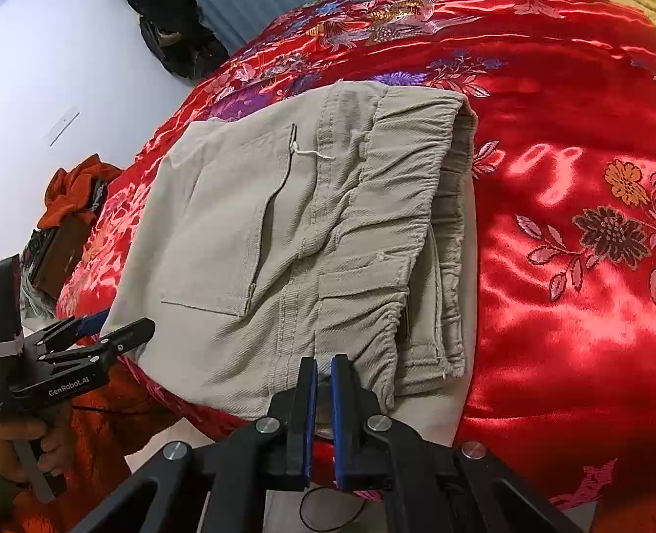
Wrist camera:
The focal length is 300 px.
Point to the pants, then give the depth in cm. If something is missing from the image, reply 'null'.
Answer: (273, 246), 14.5 cm
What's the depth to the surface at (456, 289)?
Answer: 11.2 cm
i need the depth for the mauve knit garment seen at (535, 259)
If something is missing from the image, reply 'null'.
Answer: null
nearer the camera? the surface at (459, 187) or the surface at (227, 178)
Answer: the surface at (459, 187)
